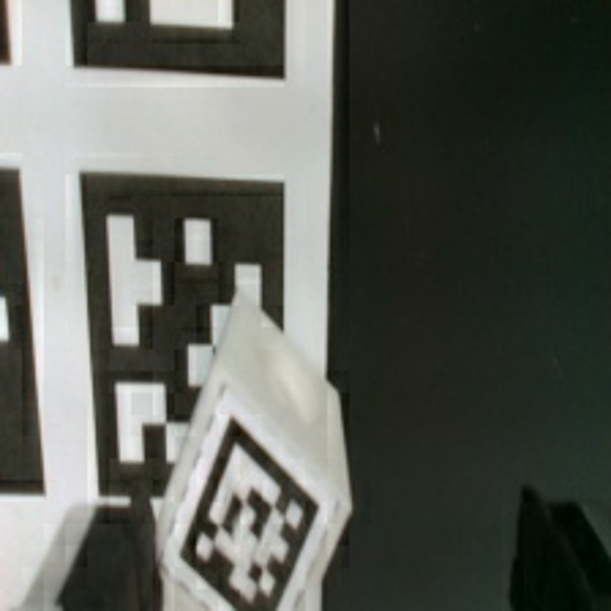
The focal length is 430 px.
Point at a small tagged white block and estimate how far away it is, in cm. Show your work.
Position in the image: (257, 503)
Endpoints: (186, 444), (350, 503)
Apparent span = √((350 − 186)² + (503 − 444)²) = 174 px
Physical span ≈ 3.1 cm
Depth = focal length × physical span ÷ apparent span = 430 × 3.1 ÷ 174 = 7.7 cm
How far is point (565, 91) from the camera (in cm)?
10.0
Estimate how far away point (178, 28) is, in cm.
9.7
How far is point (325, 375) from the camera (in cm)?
11.0
